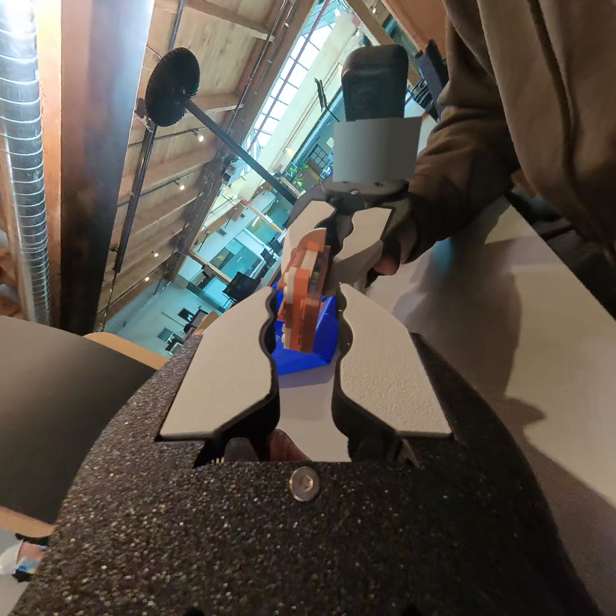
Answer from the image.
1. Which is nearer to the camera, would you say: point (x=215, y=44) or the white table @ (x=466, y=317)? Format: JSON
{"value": "white table @ (x=466, y=317)"}
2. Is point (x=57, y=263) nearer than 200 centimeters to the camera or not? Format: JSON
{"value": false}
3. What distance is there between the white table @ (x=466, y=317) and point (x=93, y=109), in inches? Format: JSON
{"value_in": 117.4}
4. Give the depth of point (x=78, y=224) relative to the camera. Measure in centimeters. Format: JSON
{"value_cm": 289.6}
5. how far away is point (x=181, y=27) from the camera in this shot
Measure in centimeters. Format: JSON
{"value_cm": 317.3}
